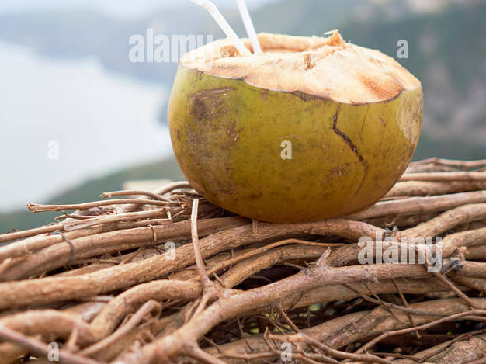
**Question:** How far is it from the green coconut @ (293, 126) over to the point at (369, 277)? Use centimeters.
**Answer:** 13 cm.

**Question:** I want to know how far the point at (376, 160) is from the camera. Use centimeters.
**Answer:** 59 cm.

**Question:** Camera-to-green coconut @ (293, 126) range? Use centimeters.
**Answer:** 57 cm.

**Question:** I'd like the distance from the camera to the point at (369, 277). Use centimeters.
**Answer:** 60 cm.

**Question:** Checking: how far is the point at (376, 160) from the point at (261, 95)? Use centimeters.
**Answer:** 10 cm.

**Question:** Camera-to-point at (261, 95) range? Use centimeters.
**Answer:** 57 cm.

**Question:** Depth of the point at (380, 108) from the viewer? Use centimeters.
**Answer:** 58 cm.

